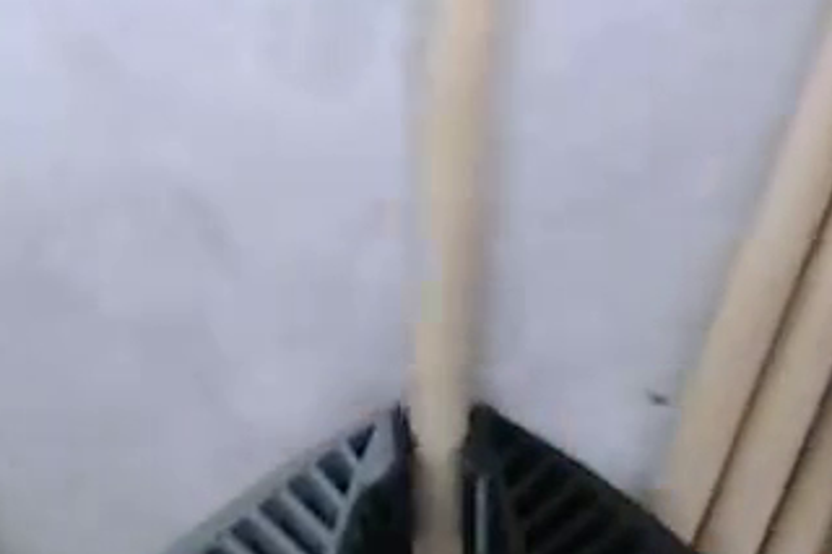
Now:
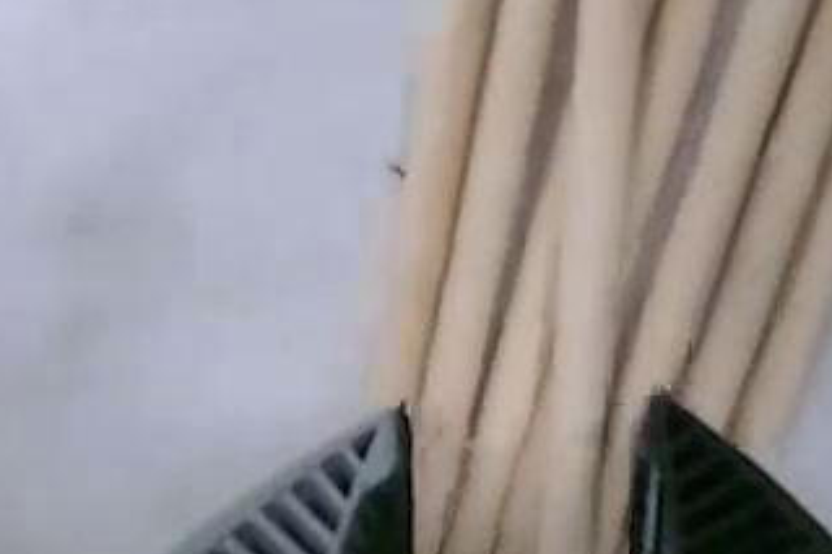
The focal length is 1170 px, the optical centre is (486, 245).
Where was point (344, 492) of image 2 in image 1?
on the gripper
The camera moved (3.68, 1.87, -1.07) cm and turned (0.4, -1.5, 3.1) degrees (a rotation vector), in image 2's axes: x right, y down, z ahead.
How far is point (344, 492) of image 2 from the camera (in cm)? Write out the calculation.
In image 1: it moves with the camera, so can't triangulate
Depth: about 11.7 cm
